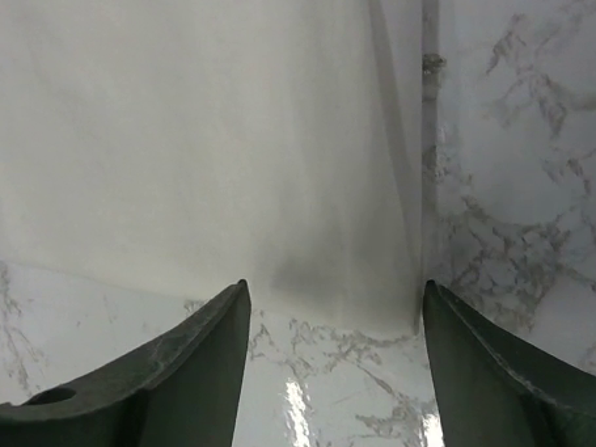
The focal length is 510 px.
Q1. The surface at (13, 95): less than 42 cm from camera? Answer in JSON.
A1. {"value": true}

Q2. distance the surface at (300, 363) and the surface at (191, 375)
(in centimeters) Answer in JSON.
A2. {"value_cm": 9.9}

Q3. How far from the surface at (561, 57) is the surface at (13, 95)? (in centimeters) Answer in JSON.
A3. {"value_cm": 21.5}

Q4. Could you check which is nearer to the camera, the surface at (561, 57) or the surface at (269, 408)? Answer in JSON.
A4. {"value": "surface at (561, 57)"}

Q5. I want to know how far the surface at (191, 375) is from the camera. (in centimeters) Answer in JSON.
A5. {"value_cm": 9.4}

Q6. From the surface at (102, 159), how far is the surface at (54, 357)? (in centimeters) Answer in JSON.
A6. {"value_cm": 13.6}

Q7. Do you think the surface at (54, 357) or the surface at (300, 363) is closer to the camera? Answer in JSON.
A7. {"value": "surface at (300, 363)"}

